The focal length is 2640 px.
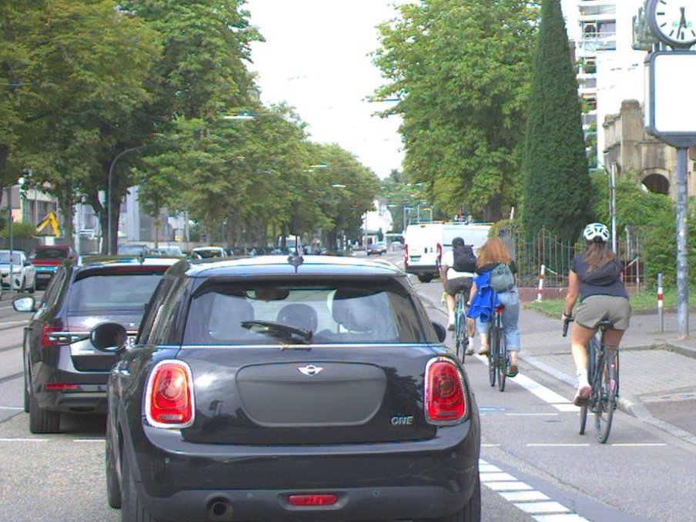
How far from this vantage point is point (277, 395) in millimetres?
11606

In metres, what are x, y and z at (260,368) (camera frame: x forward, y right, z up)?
(11.80, -0.39, -0.48)

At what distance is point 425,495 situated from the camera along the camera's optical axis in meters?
11.7

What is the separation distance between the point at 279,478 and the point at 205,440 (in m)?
0.38

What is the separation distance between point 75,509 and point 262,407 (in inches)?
140

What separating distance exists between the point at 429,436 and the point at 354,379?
0.44m

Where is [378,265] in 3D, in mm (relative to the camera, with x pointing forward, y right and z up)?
(12404, 143, -20)

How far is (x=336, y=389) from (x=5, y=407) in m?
13.2

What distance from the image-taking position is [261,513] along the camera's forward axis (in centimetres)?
1167

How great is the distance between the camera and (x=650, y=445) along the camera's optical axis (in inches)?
798

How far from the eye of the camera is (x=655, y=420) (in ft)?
76.8

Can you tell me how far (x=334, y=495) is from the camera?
1168 cm

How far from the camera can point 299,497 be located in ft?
38.2

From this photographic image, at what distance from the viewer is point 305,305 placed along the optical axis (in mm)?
14493

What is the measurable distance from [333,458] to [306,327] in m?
0.76

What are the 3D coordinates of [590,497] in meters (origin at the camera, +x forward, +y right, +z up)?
(15.49, 1.43, -1.39)

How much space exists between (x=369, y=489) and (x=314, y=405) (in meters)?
0.46

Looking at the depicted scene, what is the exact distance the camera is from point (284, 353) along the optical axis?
39.0 ft
